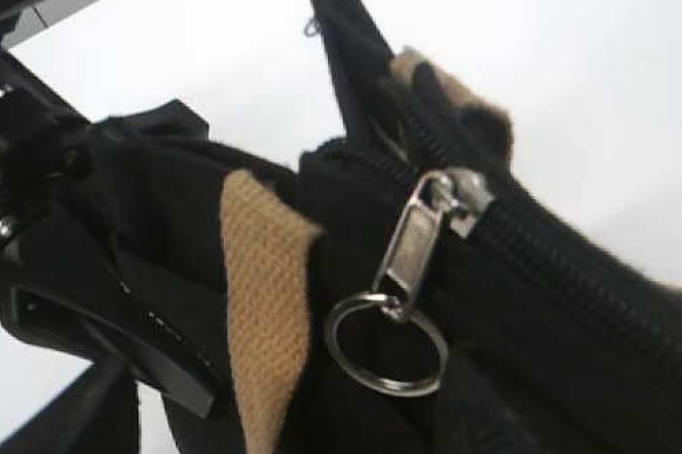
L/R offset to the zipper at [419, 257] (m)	right by 0.020
